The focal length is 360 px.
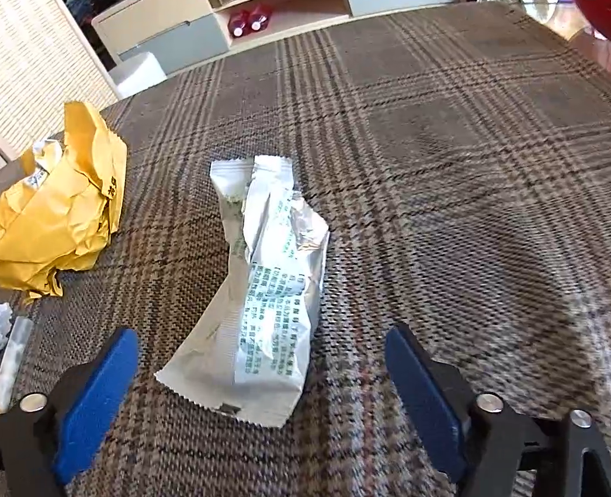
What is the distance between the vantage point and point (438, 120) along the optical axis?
0.686ft

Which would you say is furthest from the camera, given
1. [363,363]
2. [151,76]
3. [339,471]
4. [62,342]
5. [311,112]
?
[151,76]

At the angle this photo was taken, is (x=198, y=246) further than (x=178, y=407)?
Yes

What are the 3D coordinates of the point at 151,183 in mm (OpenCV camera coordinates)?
(-117, -50, 255)

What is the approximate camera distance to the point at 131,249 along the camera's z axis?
21.3 cm

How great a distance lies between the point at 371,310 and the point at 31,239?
0.601 feet

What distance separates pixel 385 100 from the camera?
23.7 cm

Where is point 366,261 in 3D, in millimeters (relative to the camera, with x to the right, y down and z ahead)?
(28, 6, 165)

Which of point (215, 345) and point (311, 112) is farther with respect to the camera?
point (311, 112)

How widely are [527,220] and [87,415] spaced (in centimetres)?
18.8

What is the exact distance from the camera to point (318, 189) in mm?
201

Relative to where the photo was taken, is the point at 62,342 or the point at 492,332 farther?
the point at 62,342

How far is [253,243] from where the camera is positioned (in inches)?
5.73

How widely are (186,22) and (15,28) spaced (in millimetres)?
735

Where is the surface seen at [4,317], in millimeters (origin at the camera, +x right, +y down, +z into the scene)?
(-220, 54, 194)

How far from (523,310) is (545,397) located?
0.123 feet

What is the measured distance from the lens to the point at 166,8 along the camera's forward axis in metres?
1.08

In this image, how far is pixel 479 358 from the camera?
4.85 inches

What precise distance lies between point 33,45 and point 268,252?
38.24 inches

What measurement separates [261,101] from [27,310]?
0.830 feet

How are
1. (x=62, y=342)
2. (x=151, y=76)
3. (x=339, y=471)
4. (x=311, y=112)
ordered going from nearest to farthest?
1. (x=339, y=471)
2. (x=62, y=342)
3. (x=311, y=112)
4. (x=151, y=76)

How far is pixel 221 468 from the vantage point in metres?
0.12

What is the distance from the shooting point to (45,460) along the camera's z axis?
0.05m
